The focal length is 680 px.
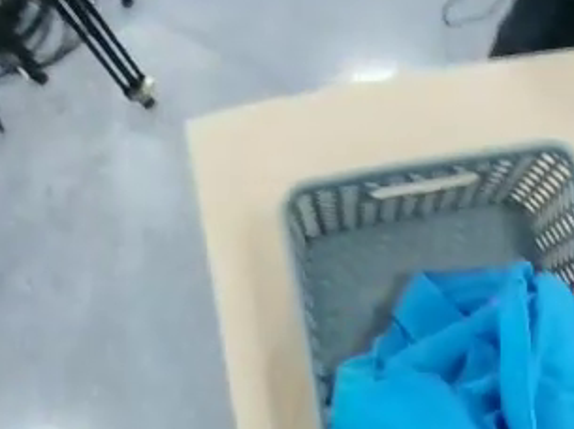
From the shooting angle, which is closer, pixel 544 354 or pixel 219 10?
pixel 544 354

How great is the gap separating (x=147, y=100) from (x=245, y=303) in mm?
1097

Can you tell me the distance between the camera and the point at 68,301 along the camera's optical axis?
1.493 m

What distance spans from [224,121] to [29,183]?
1107mm

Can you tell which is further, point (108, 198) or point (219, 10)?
point (219, 10)

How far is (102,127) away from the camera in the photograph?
1595mm

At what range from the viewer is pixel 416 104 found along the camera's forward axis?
2.024 feet

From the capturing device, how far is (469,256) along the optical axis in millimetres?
575

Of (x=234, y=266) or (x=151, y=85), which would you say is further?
(x=151, y=85)

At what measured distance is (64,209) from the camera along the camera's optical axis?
1549 mm

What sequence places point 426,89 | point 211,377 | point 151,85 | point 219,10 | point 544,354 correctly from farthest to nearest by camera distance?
point 219,10 → point 151,85 → point 211,377 → point 426,89 → point 544,354

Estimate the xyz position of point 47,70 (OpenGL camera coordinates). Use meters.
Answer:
(-0.604, 0.381, -1.653)

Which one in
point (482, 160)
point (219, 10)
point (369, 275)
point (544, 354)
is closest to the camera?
point (544, 354)

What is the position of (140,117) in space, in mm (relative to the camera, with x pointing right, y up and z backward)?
(-346, 236, -1592)

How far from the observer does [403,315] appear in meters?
0.512

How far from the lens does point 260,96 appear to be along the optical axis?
1579mm

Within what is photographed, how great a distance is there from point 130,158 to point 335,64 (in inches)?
20.85

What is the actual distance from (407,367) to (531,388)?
0.130 meters

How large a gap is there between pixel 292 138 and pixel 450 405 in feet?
1.030

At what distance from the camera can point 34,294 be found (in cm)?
150.3

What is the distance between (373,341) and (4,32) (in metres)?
1.287

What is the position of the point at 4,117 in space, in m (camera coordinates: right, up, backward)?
(-0.713, 0.261, -1.629)

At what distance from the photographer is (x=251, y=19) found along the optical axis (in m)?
1.635
